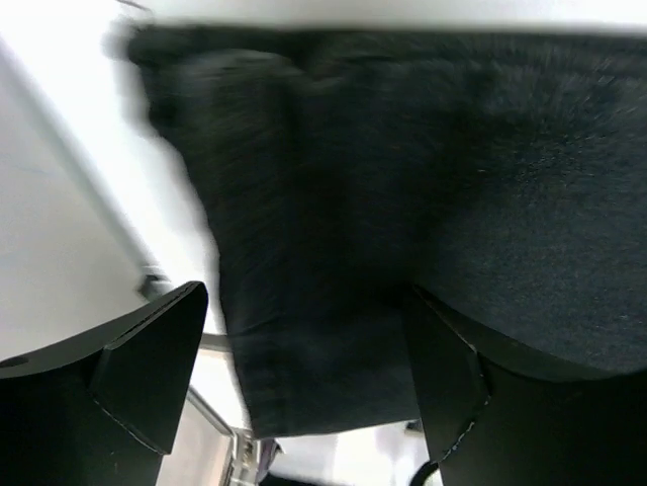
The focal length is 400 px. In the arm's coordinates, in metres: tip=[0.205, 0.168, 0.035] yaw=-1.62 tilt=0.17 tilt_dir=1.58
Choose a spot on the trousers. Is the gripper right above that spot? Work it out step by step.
Trousers: pixel (334, 253)
Spot straight below the gripper: (307, 290)
Offset right in the image ≈ 0.009 m
Offset up in the image ≈ 0.021 m
Image right, in the arm's axes = (cos(yaw), sin(yaw)) = (cos(-1.62), sin(-1.62)) = (-0.049, -0.999)
Image up, in the arm's axes = (-sin(yaw), cos(yaw)) = (0.999, -0.049)
Move = offset right × image right + offset up × image up = 0.009 × (-0.049, -0.999) + 0.021 × (0.999, -0.049) = (0.021, -0.010) m
New position = tip + move = (0.205, 0.168) + (0.021, -0.010) = (0.226, 0.158) m
Distance to move = √(0.021² + (-0.010)²) = 0.023 m
Lined up (within 0.02 m)? 0.023 ≥ 0.02, so no
